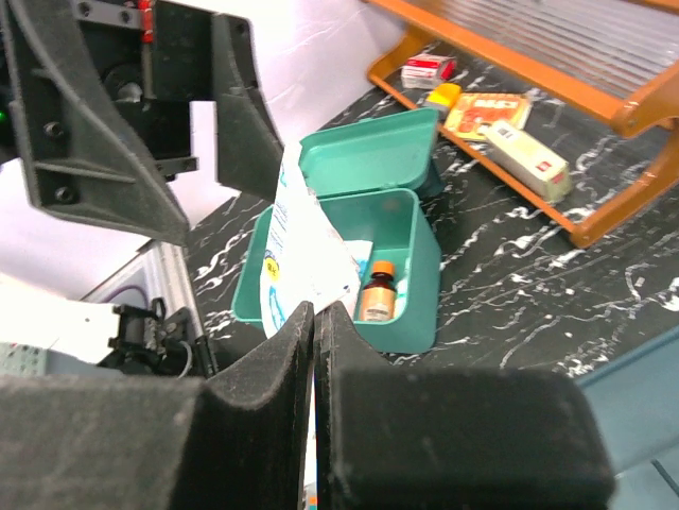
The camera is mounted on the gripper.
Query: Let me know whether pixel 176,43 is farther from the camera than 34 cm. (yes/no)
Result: no
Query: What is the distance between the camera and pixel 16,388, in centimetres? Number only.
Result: 3
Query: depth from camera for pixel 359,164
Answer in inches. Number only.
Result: 23
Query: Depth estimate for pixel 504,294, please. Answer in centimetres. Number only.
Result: 48
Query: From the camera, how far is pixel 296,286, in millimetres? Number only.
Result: 175
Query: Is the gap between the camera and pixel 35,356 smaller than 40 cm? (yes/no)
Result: no
